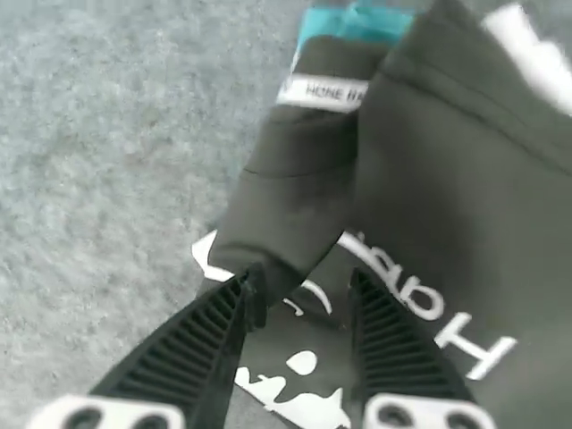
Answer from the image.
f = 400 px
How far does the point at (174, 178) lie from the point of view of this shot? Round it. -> Somewhere near 8 inches.
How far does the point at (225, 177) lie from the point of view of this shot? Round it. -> Somewhere near 8 inches.
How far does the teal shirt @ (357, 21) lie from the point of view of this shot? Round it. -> Somewhere near 6 inches.
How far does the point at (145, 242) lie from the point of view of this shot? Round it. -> Somewhere near 8 inches.
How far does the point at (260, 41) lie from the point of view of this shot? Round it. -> Somewhere near 7 inches.
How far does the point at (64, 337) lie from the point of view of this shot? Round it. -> Somewhere near 9 inches.
